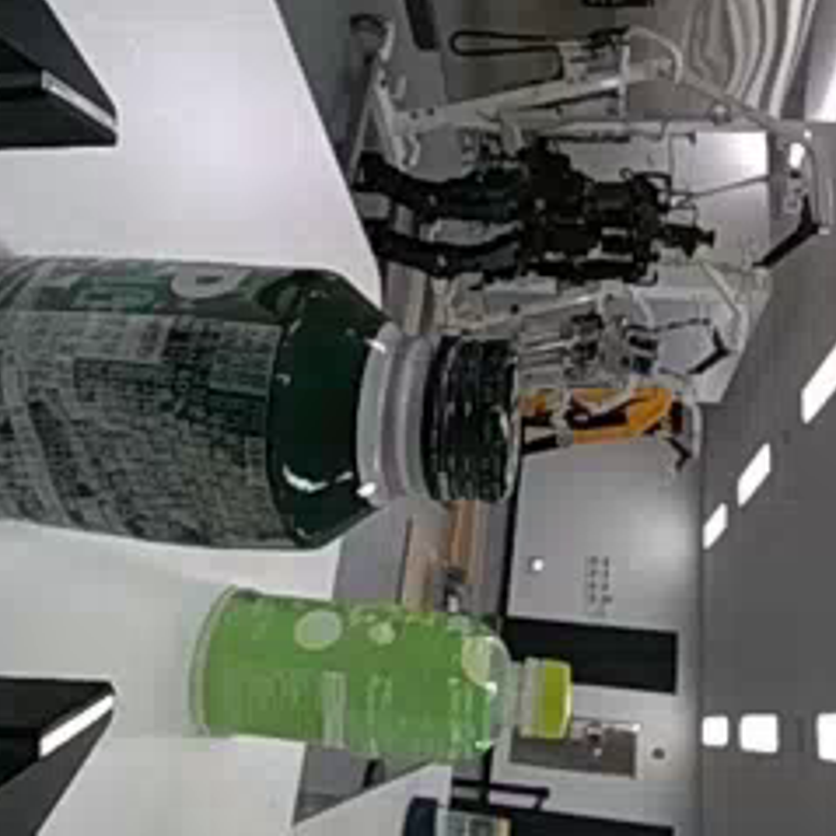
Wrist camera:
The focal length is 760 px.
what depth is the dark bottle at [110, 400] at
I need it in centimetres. 15.7 centimetres
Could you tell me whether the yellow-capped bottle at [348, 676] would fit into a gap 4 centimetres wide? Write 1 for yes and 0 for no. 0
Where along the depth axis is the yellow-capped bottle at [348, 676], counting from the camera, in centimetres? 29.4 centimetres
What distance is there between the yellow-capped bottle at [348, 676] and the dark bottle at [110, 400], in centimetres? 17.5 centimetres
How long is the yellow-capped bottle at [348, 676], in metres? 0.148 metres
